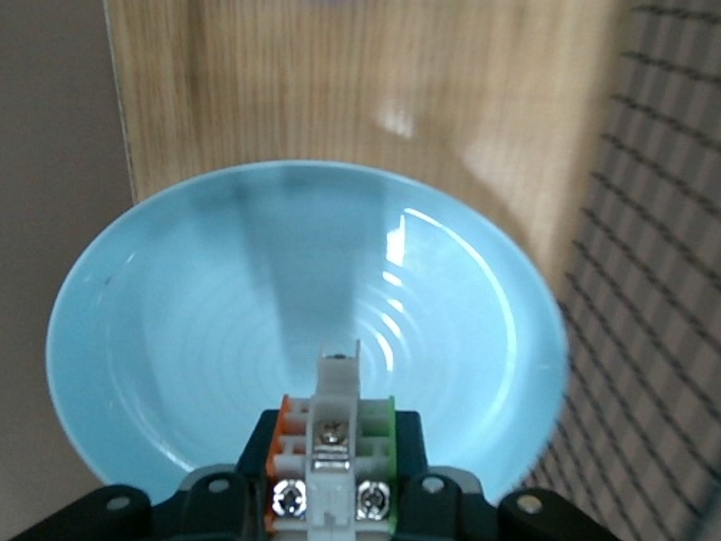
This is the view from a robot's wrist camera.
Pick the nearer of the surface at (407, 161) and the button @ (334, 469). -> the button @ (334, 469)
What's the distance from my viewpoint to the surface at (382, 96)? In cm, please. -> approximately 17.3 centimeters
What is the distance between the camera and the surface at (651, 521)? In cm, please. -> approximately 16.0 centimeters
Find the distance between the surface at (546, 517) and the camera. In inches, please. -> approximately 4.2 inches
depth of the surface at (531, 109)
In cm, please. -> approximately 17.5 centimeters
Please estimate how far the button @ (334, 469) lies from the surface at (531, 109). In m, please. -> approximately 0.125 meters
